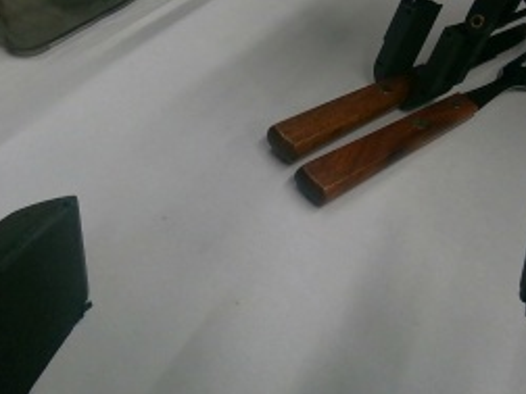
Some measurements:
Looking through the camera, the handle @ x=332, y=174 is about 16.7 cm away.
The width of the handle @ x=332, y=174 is 1.4 cm.
